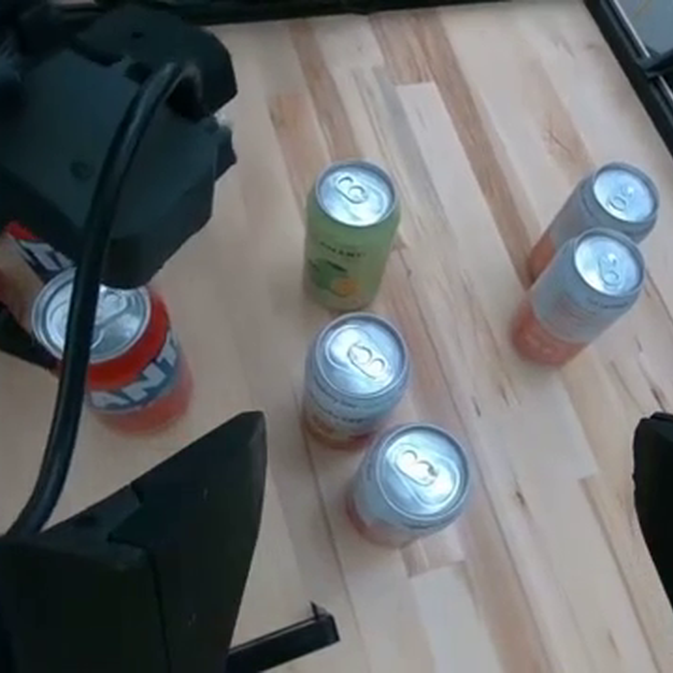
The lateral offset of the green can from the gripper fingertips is 4.5 cm left.
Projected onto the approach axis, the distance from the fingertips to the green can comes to 30.8 cm.
